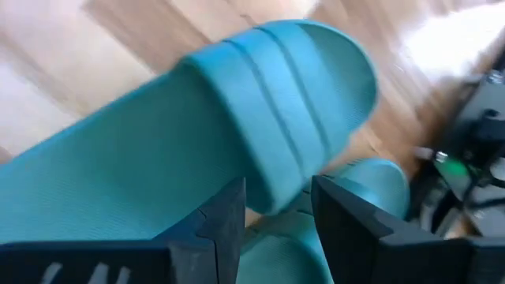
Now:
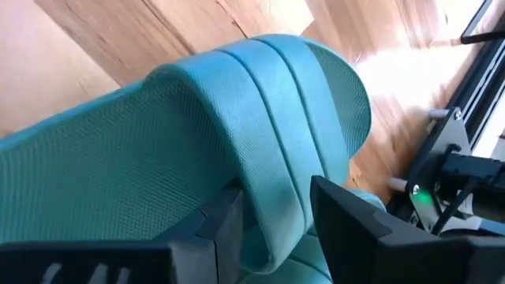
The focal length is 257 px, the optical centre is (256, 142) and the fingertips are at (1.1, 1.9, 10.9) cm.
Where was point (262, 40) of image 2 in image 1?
[262, 29]
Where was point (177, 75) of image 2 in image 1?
[193, 65]
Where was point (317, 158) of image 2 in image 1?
[315, 131]
